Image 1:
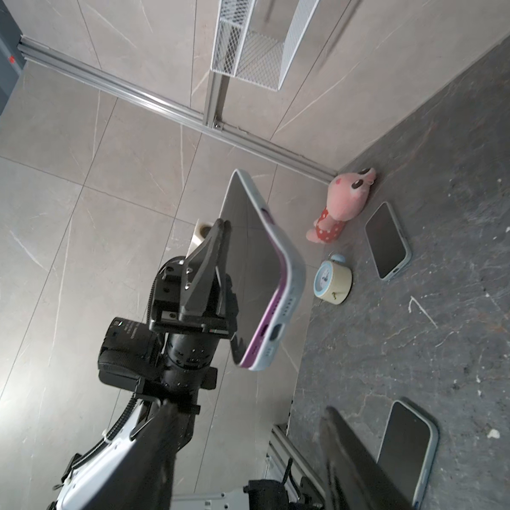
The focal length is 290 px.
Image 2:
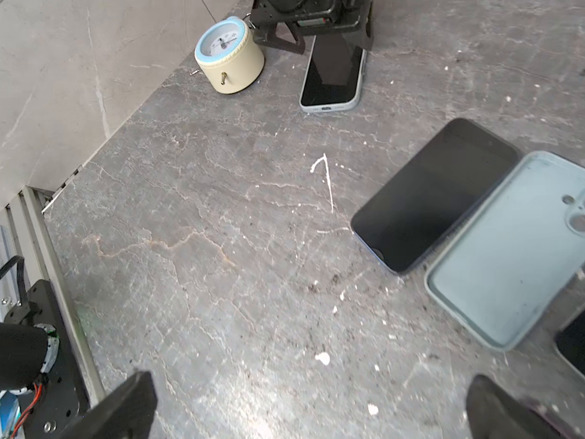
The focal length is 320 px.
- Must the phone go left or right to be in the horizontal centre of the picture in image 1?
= left
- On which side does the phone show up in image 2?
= right
